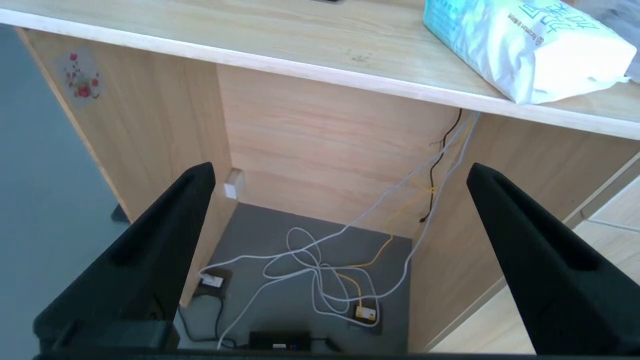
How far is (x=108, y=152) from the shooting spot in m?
0.588

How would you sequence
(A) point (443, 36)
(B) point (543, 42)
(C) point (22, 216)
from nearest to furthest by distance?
(B) point (543, 42)
(A) point (443, 36)
(C) point (22, 216)

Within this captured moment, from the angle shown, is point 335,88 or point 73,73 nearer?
point 73,73

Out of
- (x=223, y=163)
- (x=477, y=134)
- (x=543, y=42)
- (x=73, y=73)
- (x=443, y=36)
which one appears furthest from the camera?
(x=223, y=163)

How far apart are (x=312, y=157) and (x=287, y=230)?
33.2 centimetres

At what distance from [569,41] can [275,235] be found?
3.474ft

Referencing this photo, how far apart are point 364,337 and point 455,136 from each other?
2.165ft

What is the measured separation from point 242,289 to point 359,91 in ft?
2.407

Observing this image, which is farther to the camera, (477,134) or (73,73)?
(477,134)

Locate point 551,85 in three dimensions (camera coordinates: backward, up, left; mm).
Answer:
(-291, 87, -203)

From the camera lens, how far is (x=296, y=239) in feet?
3.975

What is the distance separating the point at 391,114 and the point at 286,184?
18.15 inches

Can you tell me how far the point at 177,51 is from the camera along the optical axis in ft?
1.163

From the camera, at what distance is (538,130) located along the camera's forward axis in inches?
21.90

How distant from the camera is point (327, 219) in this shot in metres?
1.267

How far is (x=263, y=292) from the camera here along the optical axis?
1096mm

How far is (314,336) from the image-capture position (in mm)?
1022

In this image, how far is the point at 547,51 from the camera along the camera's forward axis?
283 millimetres

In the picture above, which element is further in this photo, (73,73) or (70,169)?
(70,169)

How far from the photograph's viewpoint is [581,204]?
42.8cm

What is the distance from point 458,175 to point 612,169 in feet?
1.631

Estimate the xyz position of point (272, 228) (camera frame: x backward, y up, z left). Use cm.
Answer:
(-123.6, -16.6, 18.4)

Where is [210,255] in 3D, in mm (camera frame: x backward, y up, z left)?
(-1146, -248, 387)
